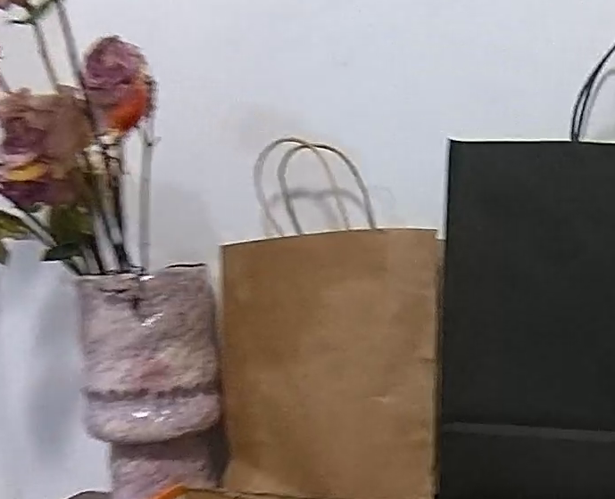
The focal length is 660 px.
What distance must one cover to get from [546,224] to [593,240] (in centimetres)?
3.3

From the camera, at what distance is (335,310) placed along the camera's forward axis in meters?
0.542

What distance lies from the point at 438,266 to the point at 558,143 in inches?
5.65

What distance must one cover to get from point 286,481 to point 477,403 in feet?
0.662

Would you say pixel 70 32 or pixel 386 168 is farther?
pixel 70 32

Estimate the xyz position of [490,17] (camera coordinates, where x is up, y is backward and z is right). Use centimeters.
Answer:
(21.5, -55.5, 15.0)

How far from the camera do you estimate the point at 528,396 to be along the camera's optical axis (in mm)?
428

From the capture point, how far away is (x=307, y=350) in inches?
21.65

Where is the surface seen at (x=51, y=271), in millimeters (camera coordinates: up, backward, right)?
(-11, -762, -308)

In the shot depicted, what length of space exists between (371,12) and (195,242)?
281mm

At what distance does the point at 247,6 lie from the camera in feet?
2.143

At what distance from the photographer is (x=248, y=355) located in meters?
0.587

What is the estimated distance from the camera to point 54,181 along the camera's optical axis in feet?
1.656

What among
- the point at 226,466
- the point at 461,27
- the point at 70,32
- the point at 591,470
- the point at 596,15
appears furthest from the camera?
the point at 70,32

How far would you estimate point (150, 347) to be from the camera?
55.7cm

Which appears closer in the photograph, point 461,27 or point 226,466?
point 461,27

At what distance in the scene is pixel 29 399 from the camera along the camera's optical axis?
0.782 meters

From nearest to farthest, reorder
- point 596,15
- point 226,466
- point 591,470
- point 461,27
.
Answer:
1. point 591,470
2. point 596,15
3. point 461,27
4. point 226,466

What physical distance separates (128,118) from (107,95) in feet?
0.220

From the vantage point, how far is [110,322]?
1.823 feet

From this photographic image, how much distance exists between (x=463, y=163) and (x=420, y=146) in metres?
0.125

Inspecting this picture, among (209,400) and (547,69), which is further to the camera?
(209,400)

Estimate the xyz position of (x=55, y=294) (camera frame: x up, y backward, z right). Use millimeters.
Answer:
(-38, -759, -302)
